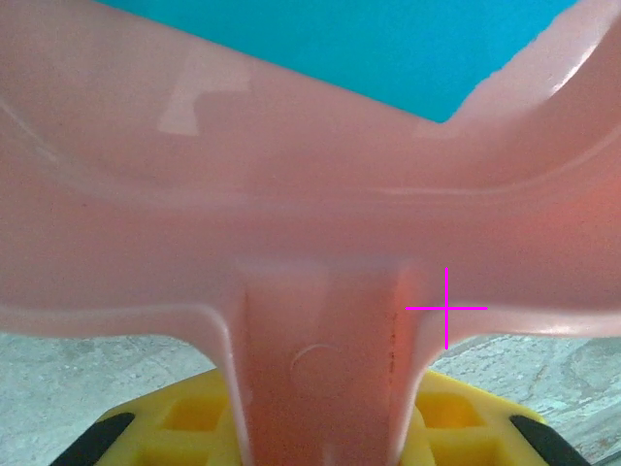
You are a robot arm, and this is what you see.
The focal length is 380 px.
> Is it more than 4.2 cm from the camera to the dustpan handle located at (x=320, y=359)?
yes
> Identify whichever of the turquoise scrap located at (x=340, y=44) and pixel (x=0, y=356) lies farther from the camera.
pixel (x=0, y=356)
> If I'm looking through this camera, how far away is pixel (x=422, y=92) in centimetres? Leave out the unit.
7.0
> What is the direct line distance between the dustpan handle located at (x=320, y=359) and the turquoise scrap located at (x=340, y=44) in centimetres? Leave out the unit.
5.2
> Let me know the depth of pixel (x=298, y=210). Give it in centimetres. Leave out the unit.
7.0
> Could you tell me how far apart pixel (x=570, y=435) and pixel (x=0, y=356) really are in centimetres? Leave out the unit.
21.9
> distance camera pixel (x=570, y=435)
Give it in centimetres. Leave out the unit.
16.5
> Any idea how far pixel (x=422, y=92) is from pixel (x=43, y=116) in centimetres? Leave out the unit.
7.0
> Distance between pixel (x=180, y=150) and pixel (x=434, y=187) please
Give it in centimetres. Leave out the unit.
5.0
